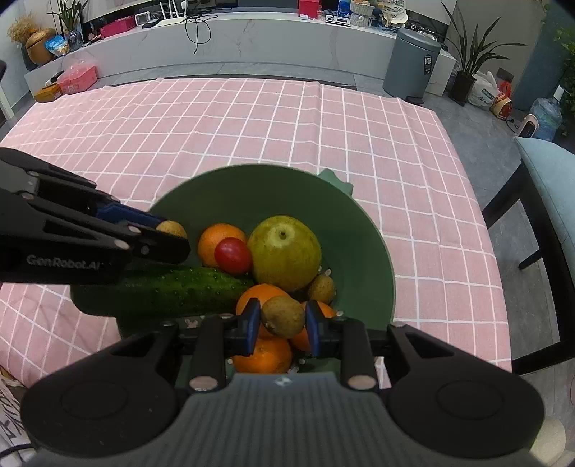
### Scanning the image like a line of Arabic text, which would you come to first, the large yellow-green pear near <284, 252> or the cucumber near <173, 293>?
The large yellow-green pear.

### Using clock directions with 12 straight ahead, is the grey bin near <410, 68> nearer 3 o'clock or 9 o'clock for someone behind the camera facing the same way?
3 o'clock.

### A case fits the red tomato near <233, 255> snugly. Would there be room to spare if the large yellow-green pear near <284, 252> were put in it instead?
No.

